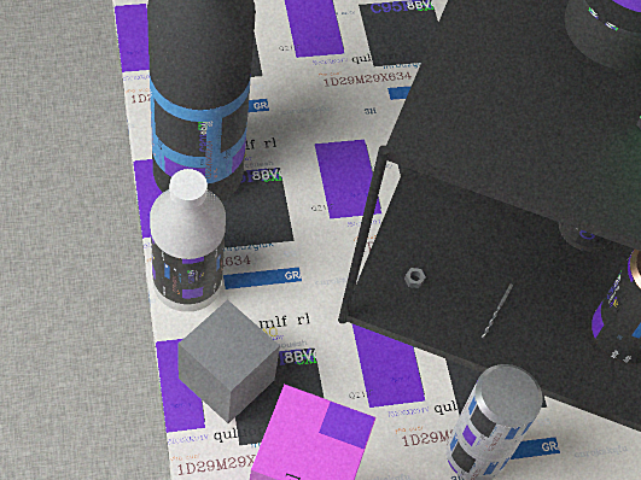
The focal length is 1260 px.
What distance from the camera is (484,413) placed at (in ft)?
3.197

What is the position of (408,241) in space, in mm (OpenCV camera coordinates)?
(83, 2, 1187)

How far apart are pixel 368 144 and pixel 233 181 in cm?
15.0

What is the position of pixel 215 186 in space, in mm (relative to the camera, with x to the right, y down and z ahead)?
(-98, -50, 1173)

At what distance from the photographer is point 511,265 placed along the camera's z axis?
1184mm

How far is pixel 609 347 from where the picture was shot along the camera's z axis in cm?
113.3

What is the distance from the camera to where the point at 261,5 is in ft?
4.372

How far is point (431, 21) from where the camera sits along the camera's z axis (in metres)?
1.343

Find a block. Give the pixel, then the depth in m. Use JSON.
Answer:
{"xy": [227, 361], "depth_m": 1.042}

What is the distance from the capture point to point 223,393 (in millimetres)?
1045

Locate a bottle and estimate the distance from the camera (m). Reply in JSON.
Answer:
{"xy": [187, 243], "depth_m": 1.040}

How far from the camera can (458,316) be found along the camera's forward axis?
3.776ft

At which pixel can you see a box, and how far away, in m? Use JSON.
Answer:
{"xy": [303, 472], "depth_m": 0.872}

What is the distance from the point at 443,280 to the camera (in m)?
1.169
